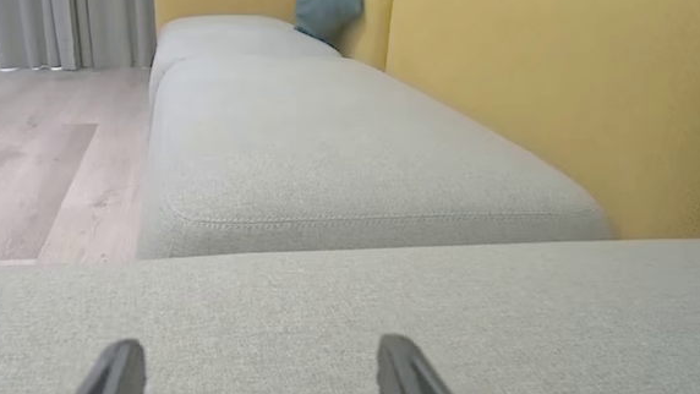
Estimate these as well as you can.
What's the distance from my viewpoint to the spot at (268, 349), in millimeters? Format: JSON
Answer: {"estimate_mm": 334}
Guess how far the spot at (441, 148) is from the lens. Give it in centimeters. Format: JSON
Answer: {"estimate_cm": 83.1}
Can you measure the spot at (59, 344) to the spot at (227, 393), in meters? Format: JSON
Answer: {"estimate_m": 0.115}
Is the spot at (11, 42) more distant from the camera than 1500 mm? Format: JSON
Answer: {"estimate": true}
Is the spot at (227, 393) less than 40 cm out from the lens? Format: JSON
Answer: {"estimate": true}
